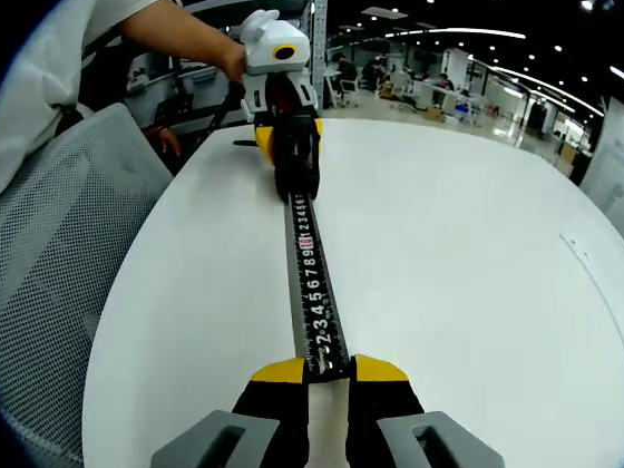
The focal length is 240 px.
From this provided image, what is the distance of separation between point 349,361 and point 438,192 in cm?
25.2

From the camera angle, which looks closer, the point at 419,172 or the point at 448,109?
the point at 419,172

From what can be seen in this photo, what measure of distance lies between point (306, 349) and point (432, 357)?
0.083 meters

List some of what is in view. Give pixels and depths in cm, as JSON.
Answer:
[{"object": "blade", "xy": [311, 292], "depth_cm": 15.0}]

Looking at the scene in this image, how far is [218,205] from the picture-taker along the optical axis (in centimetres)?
25.9

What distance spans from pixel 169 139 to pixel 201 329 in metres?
0.949

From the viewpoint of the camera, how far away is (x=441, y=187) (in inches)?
11.12

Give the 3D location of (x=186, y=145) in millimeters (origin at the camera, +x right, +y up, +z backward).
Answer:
(-624, 433, -988)

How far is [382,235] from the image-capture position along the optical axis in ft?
0.699

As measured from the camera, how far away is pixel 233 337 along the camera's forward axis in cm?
14.0

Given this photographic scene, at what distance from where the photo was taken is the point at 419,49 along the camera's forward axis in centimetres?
394.7

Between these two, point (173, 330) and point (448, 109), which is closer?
point (173, 330)

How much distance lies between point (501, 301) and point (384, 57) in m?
6.116

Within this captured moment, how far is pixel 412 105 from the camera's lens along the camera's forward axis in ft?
12.938

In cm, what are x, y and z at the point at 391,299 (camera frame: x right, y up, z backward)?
(5.7, -4.8, -16.0)

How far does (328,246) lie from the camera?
20.4 cm

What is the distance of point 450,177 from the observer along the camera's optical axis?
0.308m

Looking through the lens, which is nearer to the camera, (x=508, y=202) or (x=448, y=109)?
(x=508, y=202)
